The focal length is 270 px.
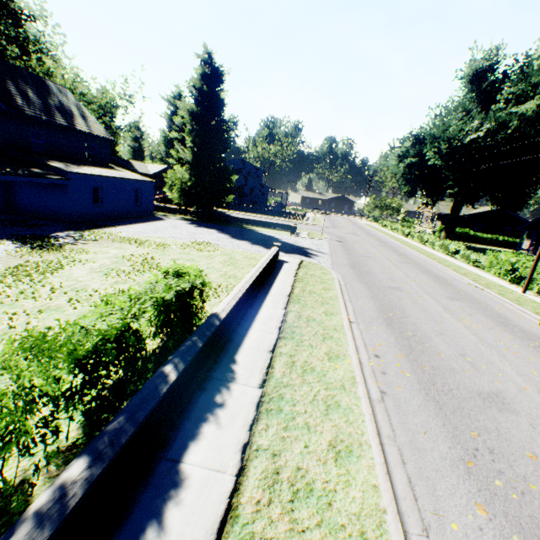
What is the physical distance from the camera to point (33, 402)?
107 inches

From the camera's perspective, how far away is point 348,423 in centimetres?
476

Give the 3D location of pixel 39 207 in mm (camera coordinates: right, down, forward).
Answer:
(-16506, -4436, 19312)

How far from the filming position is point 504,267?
62.1 ft

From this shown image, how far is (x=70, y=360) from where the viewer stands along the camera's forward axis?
3.08m

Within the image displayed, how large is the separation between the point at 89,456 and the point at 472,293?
17804mm

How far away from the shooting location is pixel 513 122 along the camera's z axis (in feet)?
82.8

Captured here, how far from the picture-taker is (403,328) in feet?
30.2

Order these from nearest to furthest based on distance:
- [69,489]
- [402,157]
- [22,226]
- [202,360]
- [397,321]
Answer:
[69,489], [202,360], [397,321], [22,226], [402,157]

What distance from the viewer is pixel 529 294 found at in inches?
622

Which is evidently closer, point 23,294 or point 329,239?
point 23,294

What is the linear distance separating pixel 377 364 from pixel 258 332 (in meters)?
3.19

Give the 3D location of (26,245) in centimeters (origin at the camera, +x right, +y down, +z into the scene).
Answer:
(-1143, -117, 1268)

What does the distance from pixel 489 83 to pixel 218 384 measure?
4073 cm

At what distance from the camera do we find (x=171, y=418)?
4395mm

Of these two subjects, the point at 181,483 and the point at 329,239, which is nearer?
the point at 181,483

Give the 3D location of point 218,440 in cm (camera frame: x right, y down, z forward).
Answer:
(-78, 260, 414)

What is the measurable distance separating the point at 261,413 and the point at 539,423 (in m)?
5.81

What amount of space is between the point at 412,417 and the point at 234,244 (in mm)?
15727

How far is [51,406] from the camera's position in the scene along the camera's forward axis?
4.43m

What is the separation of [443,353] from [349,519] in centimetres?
618

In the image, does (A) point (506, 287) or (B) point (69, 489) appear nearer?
(B) point (69, 489)

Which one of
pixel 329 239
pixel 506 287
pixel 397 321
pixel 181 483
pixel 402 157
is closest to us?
pixel 181 483
